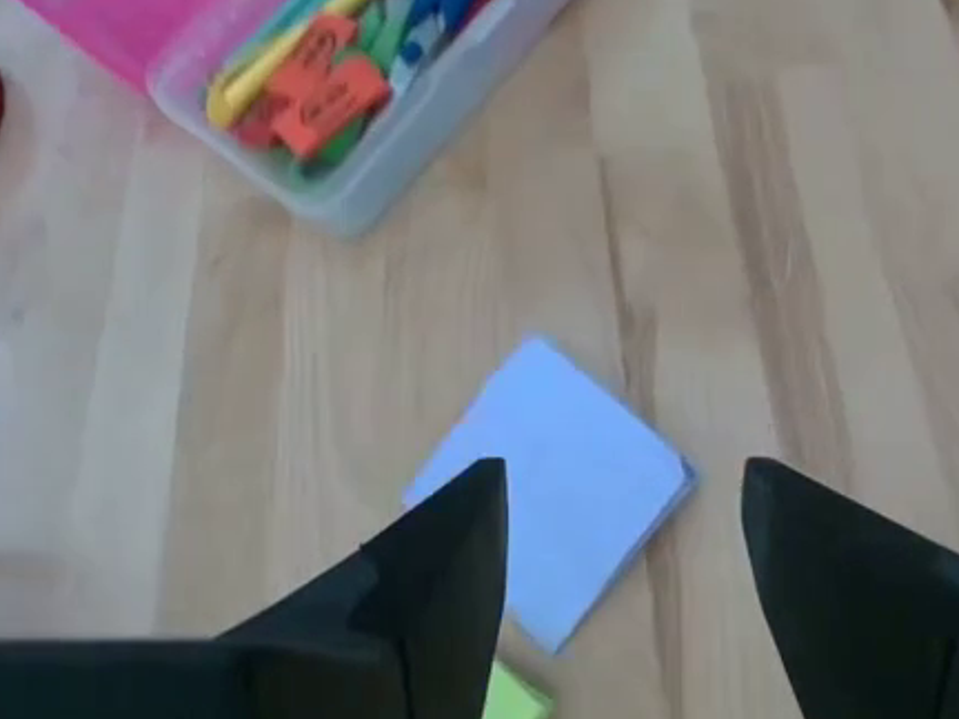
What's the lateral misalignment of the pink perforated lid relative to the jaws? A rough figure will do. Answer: 10 inches to the left
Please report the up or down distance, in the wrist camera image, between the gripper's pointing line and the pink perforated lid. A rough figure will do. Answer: 4 inches up
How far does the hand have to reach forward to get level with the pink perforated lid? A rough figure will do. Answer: 12 inches
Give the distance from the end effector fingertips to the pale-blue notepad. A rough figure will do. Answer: 5 inches
